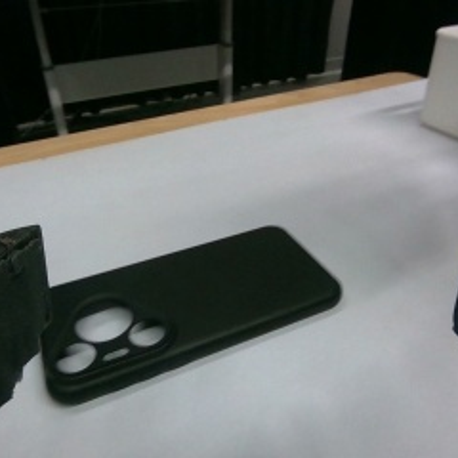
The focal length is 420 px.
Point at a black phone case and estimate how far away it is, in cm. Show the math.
Pixel: (226, 291)
Opposite edges: (44, 352), (316, 262)
Size in pixels = sqrt((316 - 44)^2 + (352 - 262)^2) = 287 px
Physical size: about 15.9 cm
Distance = focal length * physical size / size in pixels = 420 * 15.9 / 287 = 23.3 cm
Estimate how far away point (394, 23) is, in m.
1.29
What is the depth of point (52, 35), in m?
1.63
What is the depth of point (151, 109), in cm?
216.2
